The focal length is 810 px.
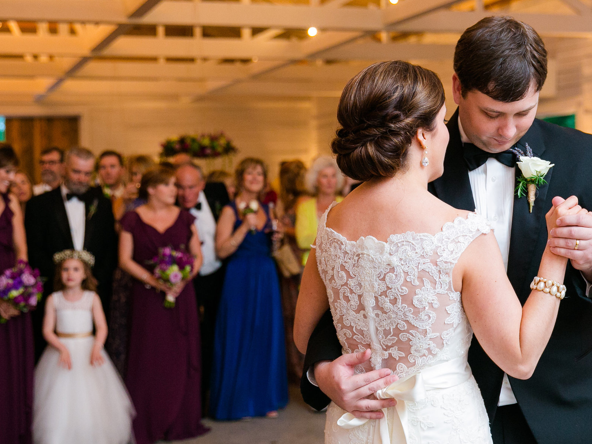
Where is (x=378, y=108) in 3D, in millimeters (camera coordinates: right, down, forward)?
(159, -220, 1555)

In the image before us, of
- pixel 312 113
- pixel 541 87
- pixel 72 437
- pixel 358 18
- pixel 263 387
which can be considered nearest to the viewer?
pixel 541 87

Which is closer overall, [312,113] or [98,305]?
[98,305]

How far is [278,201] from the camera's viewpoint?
7991 mm

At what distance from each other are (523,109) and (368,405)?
697 millimetres

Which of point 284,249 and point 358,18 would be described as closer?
point 284,249

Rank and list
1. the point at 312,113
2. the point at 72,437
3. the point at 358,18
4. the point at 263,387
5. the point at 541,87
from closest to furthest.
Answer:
the point at 541,87
the point at 72,437
the point at 263,387
the point at 358,18
the point at 312,113

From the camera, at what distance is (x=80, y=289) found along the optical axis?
508 cm

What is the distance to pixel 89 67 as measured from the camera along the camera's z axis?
1257 cm

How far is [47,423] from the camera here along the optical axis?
15.9 feet

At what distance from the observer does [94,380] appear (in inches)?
194

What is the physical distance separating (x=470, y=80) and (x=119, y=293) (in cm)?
421

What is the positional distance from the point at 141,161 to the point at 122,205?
1.74ft

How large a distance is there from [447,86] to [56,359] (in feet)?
25.1

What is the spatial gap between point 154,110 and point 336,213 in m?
15.1

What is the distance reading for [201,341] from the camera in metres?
6.28

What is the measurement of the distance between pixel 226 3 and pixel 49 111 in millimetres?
8512

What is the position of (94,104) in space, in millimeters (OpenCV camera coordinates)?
(-3849, -2265, 15870)

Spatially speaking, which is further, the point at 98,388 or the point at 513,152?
the point at 98,388

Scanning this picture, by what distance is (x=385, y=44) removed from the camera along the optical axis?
1074 cm

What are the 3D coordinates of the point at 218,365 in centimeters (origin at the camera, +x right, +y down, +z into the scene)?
(-55, 102, 581)

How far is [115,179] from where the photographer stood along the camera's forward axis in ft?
22.9

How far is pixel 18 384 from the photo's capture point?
485 centimetres
